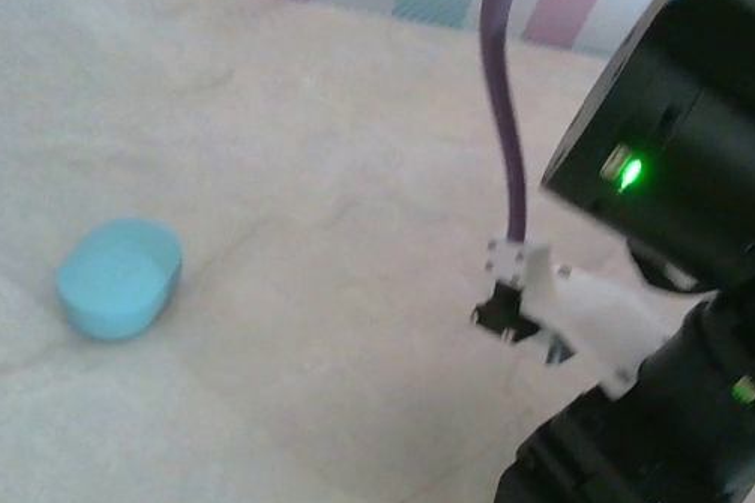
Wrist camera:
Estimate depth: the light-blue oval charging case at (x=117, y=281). 25.3cm
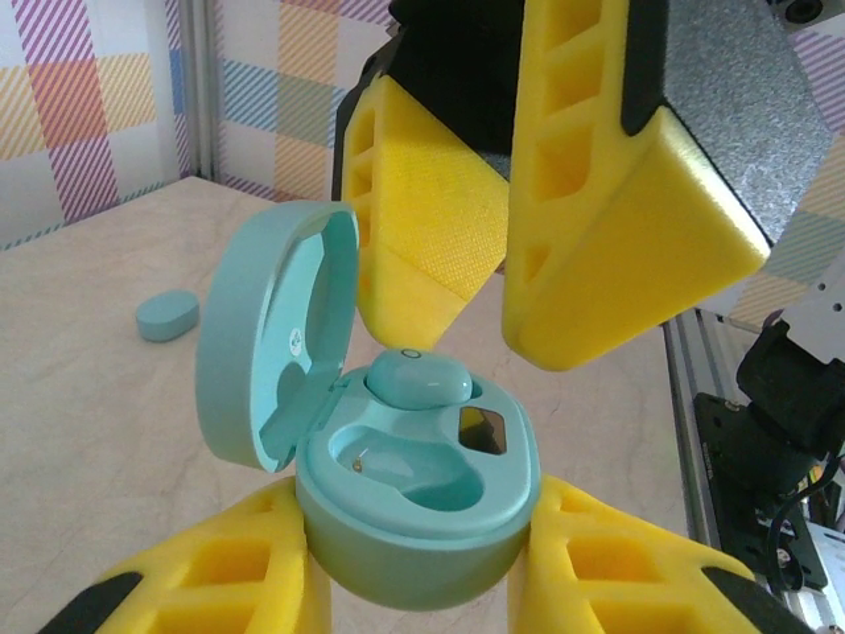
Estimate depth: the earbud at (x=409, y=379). 9.7cm
